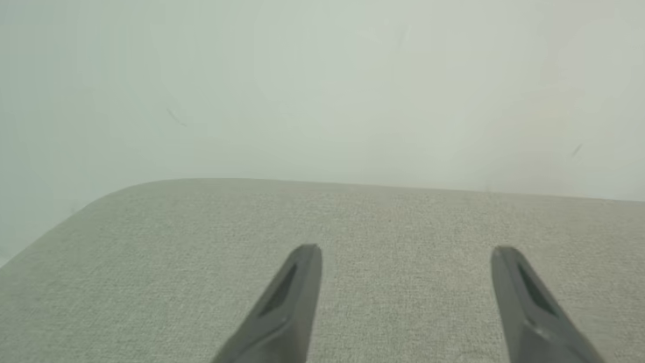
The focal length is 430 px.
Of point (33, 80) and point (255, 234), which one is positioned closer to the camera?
point (255, 234)

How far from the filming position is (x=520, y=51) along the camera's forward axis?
1.815 ft

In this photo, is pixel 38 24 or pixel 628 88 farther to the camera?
pixel 38 24

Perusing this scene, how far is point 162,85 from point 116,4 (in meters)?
0.11

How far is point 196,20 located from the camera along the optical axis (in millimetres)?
617

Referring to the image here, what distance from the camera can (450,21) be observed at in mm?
558

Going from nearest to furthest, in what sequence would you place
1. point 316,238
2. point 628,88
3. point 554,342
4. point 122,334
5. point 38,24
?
point 554,342 < point 122,334 < point 316,238 < point 628,88 < point 38,24

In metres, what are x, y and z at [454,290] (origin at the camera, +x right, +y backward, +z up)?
(0.089, -0.276, -0.074)

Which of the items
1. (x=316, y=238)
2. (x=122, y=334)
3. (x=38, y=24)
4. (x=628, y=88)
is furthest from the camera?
(x=38, y=24)

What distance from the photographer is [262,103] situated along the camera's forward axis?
64.0cm

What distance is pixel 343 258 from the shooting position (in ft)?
1.06

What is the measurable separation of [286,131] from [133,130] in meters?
0.23

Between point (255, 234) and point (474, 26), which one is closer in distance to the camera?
point (255, 234)

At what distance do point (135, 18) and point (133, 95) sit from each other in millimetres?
102

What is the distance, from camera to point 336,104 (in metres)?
0.62

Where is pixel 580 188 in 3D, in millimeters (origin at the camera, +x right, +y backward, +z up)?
(390, -600, -7)

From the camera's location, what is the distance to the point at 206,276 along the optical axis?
31.6 centimetres

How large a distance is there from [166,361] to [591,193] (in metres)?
0.62

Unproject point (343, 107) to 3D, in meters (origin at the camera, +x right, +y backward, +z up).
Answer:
(0.031, -0.621, 0.103)

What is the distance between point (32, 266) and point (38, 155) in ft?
1.45

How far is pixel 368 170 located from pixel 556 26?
314 mm

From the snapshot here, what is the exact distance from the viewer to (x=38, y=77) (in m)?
0.69

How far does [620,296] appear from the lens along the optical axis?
25.7cm
